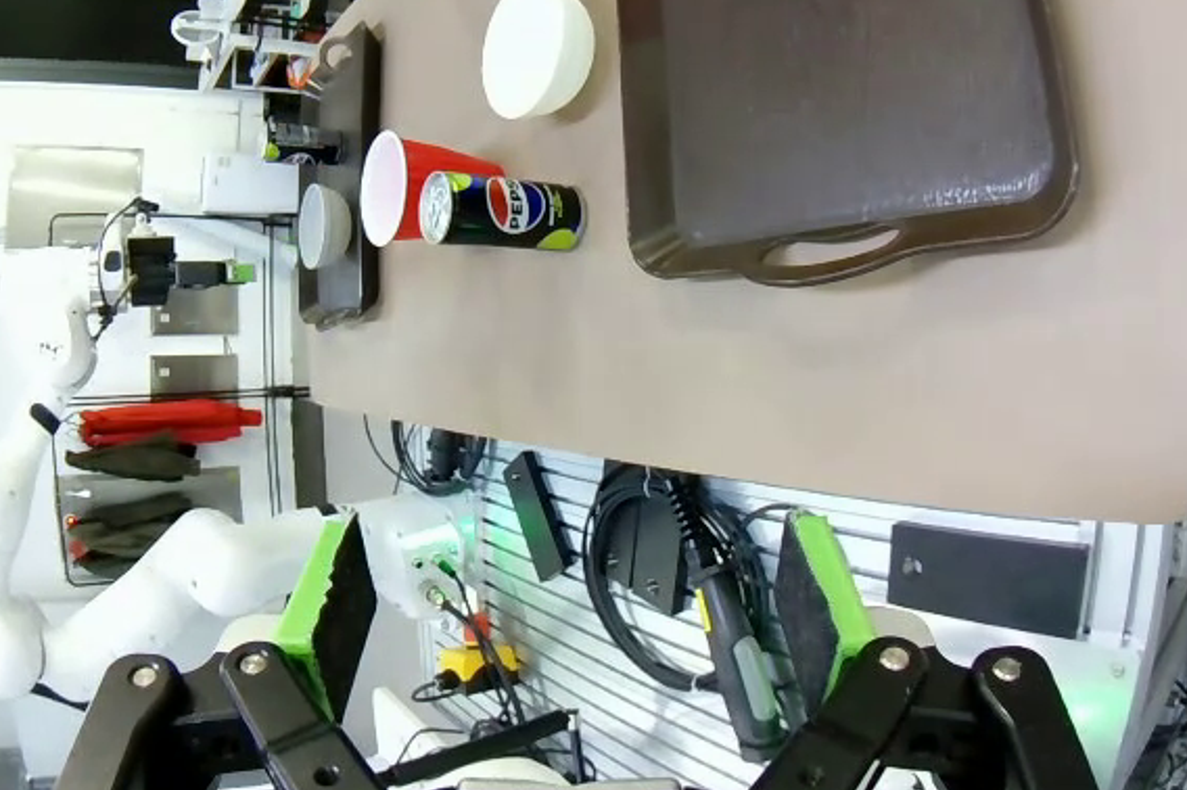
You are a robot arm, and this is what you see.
If the robot turns its camera a little to the right, does the tray seen at column 843, row 72 move toward the middle of the view?
A. yes B. no
Answer: A.
Suppose the image is cut down the middle and the two halves trade places. Would the tray seen at column 843, row 72 then sit in the right-hand half?
A. yes B. no
Answer: B.
